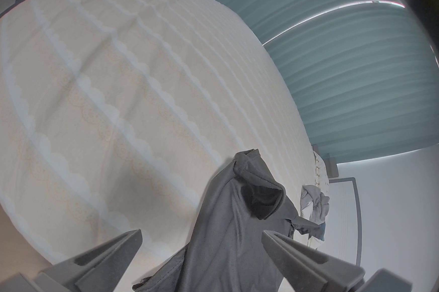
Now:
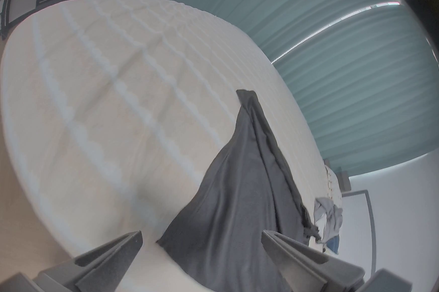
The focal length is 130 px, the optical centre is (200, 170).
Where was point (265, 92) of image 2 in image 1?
[253, 76]
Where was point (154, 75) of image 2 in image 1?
[123, 64]
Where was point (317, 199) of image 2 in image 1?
[304, 187]
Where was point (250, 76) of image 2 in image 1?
[239, 59]
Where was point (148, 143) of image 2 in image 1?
[115, 148]
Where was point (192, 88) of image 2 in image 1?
[168, 75]
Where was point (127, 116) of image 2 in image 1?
[91, 118]
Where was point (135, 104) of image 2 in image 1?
[99, 102]
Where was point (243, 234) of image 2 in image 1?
[226, 233]
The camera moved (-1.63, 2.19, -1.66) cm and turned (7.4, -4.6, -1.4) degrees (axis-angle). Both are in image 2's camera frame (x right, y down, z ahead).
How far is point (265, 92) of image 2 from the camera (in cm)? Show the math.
In image 1: (253, 76)
Lens distortion: too large to triangulate
Depth by eye ≈ 41.1 cm
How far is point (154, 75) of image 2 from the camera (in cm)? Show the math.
In image 1: (123, 64)
Lens distortion: too large to triangulate
Depth by eye ≈ 16.5 cm
